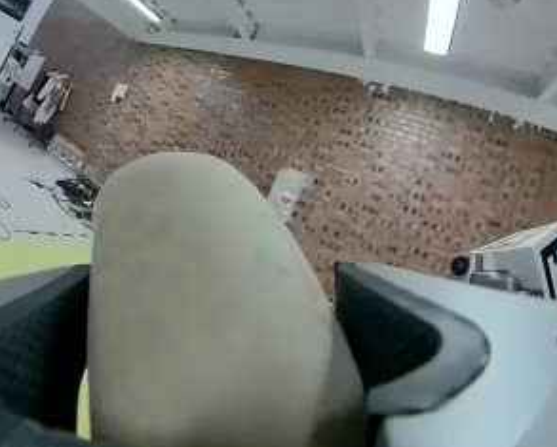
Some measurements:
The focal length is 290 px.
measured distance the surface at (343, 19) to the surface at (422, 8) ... 81 cm.
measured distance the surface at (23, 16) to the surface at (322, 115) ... 731 cm.
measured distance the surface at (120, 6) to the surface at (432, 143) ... 441 cm.
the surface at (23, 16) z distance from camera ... 376 cm.
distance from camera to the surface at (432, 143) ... 243 cm.
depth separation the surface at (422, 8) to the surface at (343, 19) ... 51 cm.
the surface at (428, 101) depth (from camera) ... 243 cm.
